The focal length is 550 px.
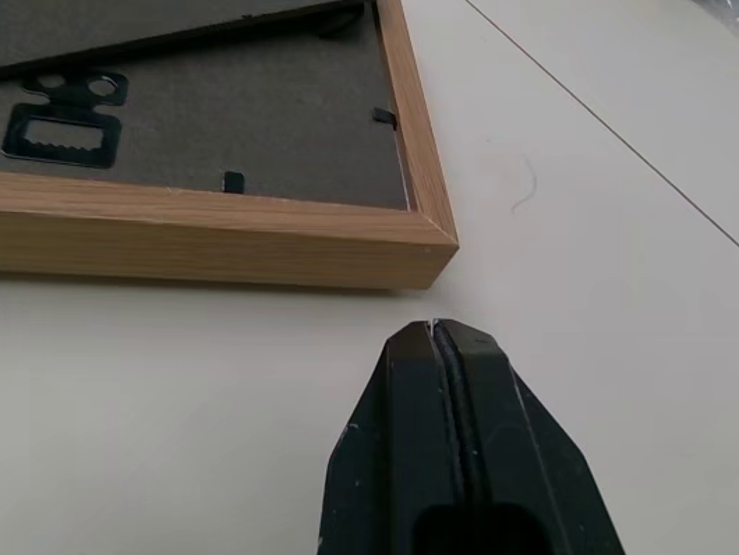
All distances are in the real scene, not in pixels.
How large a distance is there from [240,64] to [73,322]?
0.242 ft

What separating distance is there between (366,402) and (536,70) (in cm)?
20.2

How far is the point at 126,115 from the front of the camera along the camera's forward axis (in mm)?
120

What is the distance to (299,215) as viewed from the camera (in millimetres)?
117

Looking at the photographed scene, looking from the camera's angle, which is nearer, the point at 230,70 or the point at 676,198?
the point at 230,70

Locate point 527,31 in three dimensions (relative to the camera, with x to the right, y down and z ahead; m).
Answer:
(0.071, -0.111, 0.247)

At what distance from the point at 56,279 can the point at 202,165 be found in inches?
1.60

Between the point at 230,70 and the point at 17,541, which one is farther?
the point at 230,70

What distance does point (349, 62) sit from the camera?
153 mm

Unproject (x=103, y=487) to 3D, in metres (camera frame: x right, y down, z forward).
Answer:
(-0.049, 0.039, 0.101)

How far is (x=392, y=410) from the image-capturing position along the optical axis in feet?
0.217

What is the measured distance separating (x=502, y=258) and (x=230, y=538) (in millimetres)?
106

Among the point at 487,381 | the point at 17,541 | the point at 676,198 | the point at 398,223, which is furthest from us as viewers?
the point at 676,198

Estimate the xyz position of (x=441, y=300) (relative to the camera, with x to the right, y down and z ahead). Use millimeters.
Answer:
(19, 6, 149)

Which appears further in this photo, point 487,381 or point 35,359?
point 35,359

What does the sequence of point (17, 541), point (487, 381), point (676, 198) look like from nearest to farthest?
point (487, 381)
point (17, 541)
point (676, 198)

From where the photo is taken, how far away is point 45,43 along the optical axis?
0.386 ft

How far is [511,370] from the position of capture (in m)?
0.073

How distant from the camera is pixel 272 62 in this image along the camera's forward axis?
0.471ft

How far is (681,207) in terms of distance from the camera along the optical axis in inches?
8.27

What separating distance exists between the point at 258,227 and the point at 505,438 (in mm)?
68

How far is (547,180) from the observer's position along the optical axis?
0.629ft

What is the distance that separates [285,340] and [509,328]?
62mm
